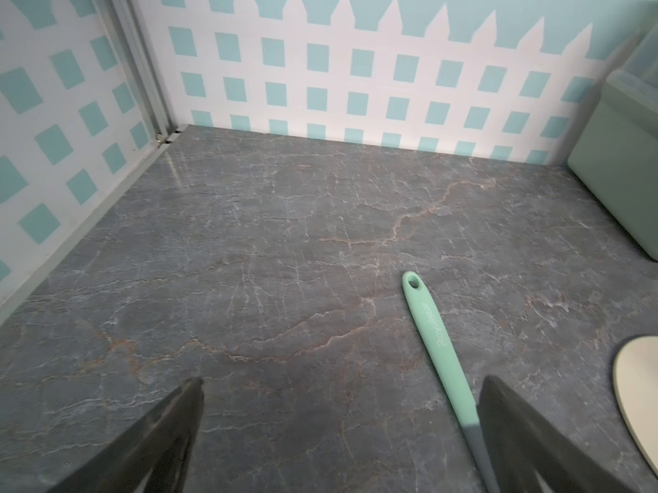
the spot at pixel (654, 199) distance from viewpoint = 27.0cm
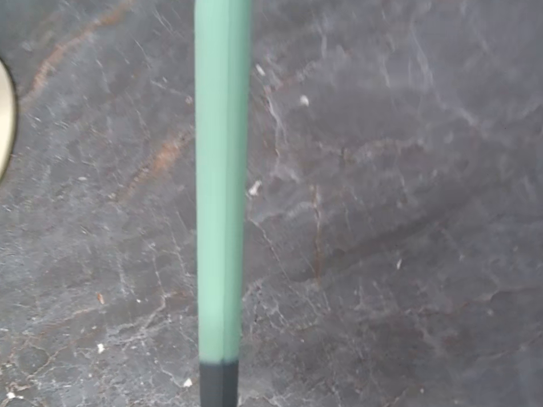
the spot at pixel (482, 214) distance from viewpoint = 17.6cm
